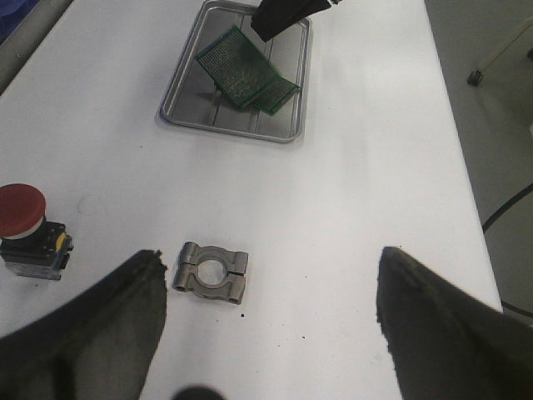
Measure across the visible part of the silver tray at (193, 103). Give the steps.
Actual span ~ 14.6 cm
Edge pixels: (181, 59), (305, 81)
Apparent span = sqrt((305 - 181)**2 + (81 - 59)**2) = 126 px
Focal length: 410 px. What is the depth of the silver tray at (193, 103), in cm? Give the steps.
Distance from the camera = focal length * actual span / apparent span = 410 * 14.6 / 126 = 47.5 cm
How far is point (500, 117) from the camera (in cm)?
161.5
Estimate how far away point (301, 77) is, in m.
0.489
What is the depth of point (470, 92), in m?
1.692
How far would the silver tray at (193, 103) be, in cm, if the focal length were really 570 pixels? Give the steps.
Distance from the camera = focal length * actual span / apparent span = 570 * 14.6 / 126 = 66.0 cm
